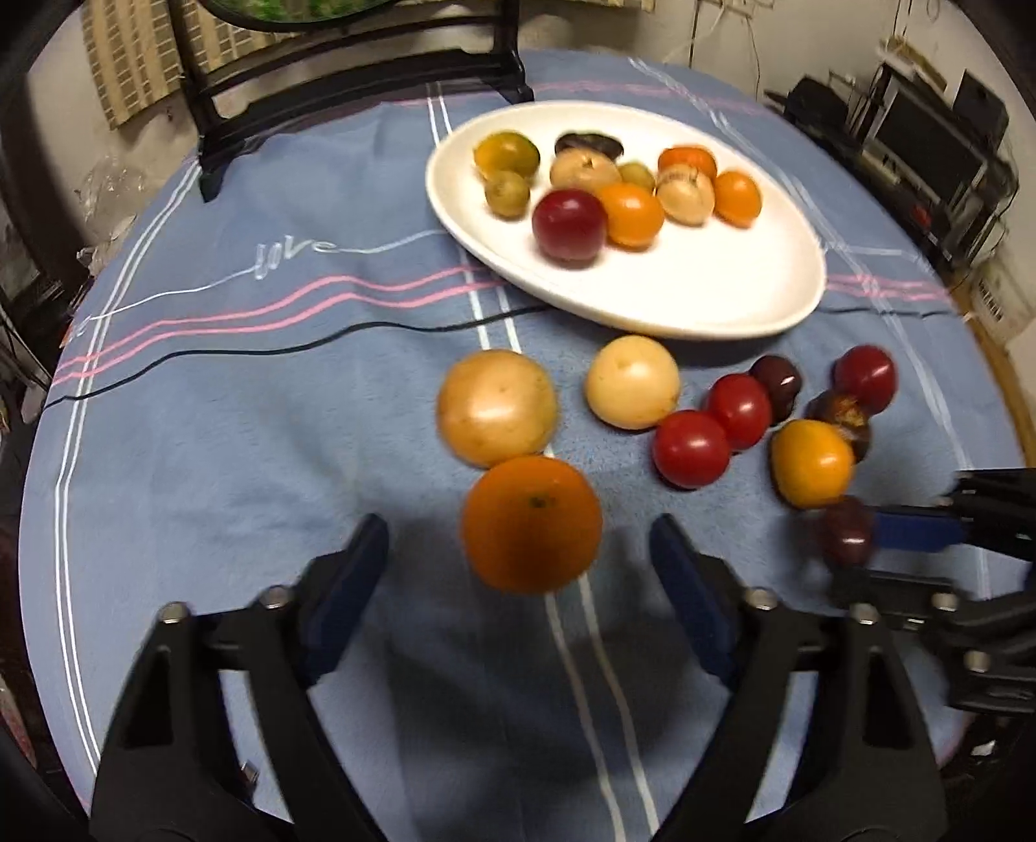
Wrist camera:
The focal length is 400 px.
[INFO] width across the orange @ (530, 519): 4.3 centimetres
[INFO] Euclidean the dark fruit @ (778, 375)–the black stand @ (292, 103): 49.3 centimetres
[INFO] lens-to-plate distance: 19.9 centimetres
